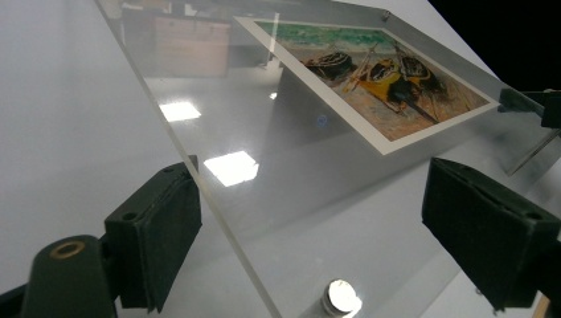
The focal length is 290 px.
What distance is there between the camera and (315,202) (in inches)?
6.52

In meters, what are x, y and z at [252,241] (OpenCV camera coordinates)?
(-0.013, 0.039, 0.135)

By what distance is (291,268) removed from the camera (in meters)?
0.14

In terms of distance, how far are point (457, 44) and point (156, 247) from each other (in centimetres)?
53.2

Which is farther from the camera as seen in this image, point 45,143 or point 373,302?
point 373,302

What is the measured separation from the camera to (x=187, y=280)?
0.384 ft

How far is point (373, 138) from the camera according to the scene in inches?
4.73

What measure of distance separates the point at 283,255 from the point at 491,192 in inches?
3.67

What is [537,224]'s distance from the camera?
0.198 ft

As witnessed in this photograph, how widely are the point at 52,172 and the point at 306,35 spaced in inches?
6.80

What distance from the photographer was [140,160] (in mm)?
134

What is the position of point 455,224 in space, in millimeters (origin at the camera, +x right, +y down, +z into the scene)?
(51, 19, 82)

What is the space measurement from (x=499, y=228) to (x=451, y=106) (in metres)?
0.15

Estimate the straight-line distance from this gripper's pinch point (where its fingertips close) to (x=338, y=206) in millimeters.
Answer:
66

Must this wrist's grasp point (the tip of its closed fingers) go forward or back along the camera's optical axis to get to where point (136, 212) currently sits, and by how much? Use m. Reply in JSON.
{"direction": "back", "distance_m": 0.050}

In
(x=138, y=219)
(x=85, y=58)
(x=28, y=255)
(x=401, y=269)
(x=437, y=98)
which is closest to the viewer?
(x=138, y=219)

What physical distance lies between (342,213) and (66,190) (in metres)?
0.14

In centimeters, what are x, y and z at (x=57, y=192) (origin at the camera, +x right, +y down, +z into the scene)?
(-8.8, 1.3, 11.3)

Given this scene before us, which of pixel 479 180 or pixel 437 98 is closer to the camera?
pixel 479 180

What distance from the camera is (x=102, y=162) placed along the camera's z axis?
4.96 inches

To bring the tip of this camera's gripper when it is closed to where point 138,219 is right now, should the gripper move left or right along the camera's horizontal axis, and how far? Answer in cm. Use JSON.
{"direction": "left", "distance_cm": 4.0}

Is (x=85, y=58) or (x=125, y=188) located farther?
(x=85, y=58)

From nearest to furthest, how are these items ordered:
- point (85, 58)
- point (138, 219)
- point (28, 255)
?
point (138, 219)
point (28, 255)
point (85, 58)

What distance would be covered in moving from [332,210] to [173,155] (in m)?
0.09

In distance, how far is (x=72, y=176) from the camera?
0.12 meters

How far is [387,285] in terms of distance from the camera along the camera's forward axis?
159 millimetres

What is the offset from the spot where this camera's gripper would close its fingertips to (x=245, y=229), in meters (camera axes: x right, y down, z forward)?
(-0.026, 0.025, 0.019)
